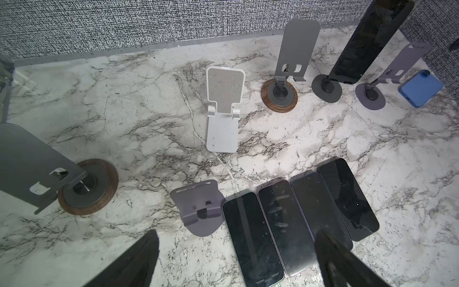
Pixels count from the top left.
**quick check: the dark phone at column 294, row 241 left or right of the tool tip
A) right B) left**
A

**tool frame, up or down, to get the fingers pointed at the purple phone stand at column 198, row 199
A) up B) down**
B

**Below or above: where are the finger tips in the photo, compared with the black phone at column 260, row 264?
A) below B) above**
B

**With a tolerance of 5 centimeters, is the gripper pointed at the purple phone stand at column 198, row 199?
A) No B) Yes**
A

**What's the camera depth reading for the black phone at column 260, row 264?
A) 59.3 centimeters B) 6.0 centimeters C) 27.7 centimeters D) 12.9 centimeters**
C

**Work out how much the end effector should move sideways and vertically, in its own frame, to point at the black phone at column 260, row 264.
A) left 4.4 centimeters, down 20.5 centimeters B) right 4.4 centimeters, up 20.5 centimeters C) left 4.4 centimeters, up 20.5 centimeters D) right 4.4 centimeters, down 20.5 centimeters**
D

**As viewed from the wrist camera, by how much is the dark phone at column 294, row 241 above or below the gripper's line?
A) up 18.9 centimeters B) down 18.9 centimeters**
B

